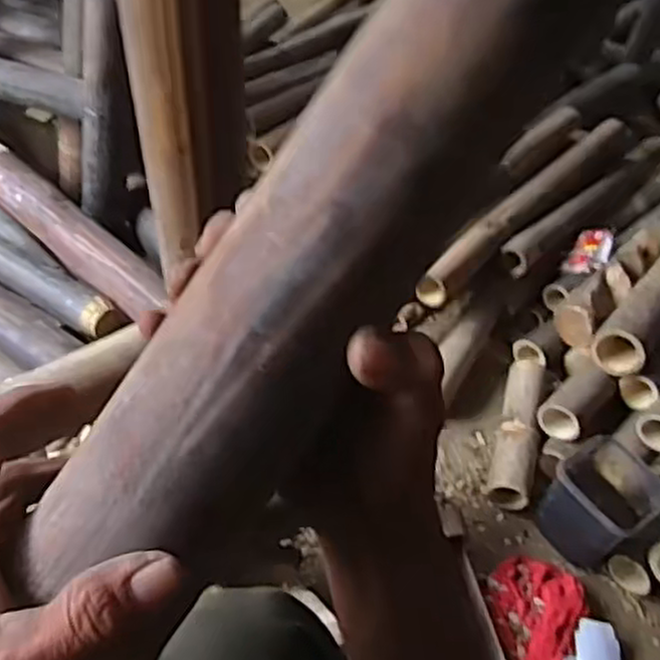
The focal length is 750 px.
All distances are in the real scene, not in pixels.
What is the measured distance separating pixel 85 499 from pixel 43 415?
0.07 meters

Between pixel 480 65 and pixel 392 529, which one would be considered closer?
pixel 480 65

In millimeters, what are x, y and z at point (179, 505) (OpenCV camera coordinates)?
(-56, 65, 269)

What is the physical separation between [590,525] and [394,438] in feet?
2.29

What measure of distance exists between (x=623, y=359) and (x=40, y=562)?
0.93 meters

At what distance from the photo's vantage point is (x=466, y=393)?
111.4cm

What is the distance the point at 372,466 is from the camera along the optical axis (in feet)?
1.08

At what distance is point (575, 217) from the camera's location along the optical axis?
1.31 meters

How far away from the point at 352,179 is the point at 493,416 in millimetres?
890

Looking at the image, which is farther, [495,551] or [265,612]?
[495,551]

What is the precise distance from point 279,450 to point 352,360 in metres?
0.05

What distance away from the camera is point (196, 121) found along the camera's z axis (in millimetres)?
415

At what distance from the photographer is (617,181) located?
144.2 centimetres

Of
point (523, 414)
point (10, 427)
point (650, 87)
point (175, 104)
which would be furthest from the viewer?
point (650, 87)

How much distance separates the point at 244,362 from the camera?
0.27 metres

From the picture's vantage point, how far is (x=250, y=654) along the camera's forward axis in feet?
1.42

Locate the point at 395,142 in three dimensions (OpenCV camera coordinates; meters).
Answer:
(0.022, -0.067, 0.277)

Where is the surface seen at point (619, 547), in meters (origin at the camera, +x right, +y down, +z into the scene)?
(0.350, 0.269, 0.957)

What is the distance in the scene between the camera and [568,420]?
1.03 meters

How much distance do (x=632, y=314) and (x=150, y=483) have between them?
0.93 m

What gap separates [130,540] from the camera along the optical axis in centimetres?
26.6

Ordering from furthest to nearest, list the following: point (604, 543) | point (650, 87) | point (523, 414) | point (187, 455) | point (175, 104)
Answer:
1. point (650, 87)
2. point (523, 414)
3. point (604, 543)
4. point (175, 104)
5. point (187, 455)

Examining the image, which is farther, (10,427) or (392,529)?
(392,529)
